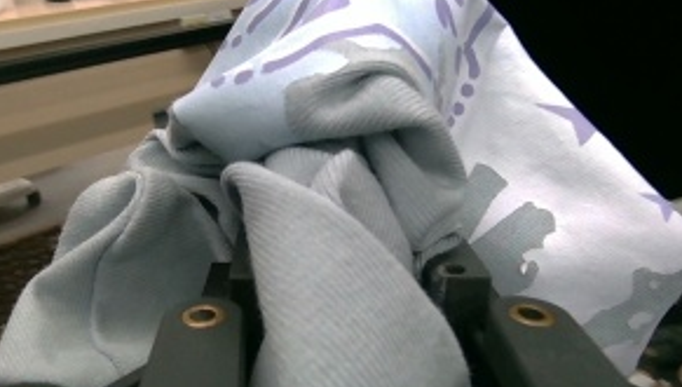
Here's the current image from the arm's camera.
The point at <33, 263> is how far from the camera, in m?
0.416 m.
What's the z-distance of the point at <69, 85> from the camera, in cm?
135.4 cm.
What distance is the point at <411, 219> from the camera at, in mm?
91 mm.
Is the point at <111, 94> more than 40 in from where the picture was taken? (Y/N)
Y.
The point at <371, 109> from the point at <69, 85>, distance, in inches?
59.4 in.
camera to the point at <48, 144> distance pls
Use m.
1.372 m.
